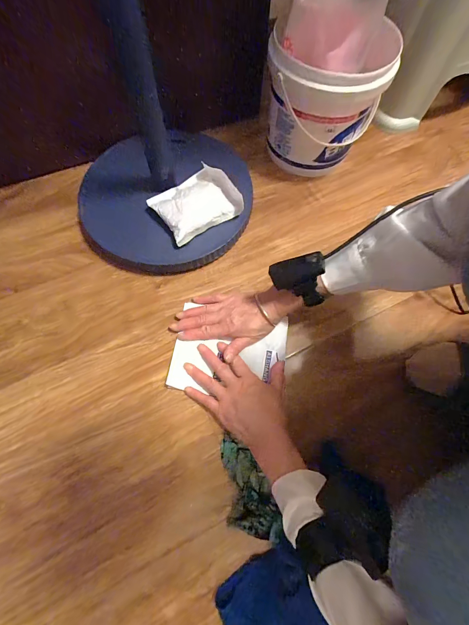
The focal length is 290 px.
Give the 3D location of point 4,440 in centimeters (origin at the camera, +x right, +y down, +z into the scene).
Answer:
(-32.4, 18.0, 41.1)

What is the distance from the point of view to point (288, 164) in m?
0.574

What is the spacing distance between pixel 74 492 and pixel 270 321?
1.169 ft

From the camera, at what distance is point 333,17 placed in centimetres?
45.3

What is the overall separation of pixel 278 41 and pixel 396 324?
1.511 feet

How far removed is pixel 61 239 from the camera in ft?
1.720

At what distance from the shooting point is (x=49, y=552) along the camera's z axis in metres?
0.372

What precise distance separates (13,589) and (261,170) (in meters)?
0.736

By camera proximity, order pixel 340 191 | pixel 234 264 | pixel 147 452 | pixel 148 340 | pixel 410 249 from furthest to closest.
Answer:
pixel 340 191 → pixel 234 264 → pixel 148 340 → pixel 147 452 → pixel 410 249

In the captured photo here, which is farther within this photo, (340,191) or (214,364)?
(340,191)

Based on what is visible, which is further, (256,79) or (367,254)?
(256,79)

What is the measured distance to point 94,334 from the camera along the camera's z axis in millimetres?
462

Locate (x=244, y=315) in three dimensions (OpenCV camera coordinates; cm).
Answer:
(1.5, 0.5, 44.2)

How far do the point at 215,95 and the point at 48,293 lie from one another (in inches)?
17.87

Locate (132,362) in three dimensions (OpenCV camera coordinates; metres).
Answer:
(-0.157, 0.077, 0.451)

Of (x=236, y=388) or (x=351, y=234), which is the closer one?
(x=236, y=388)

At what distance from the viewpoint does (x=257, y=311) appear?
43.8 centimetres

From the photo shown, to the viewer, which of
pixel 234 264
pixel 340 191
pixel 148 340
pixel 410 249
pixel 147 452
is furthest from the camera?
pixel 340 191

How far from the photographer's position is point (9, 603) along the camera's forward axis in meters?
0.355

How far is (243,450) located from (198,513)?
3.79 inches

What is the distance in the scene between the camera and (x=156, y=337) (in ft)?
1.525

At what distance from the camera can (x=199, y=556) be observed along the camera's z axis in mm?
369

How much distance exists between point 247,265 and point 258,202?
142 mm
